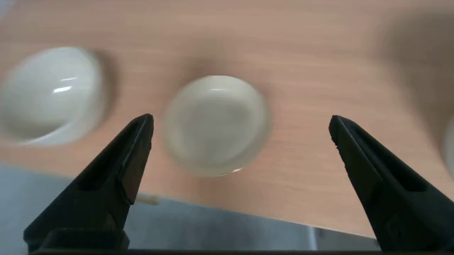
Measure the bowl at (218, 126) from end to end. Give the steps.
Real size ≈ 15.2 cm
Endpoints: (163, 126), (269, 126)
Size in the image = 269 − 163 = 106 px
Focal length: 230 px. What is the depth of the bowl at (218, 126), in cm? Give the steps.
Distance from the camera = focal length × real size / size in the image = 230 × 15.2 / 106 = 33.0 cm
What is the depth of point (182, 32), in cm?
43.0
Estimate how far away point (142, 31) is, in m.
0.45
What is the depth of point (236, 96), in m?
0.35
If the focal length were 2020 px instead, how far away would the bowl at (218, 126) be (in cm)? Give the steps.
Distance from the camera = focal length × real size / size in the image = 2020 × 15.2 / 106 = 289.7 cm
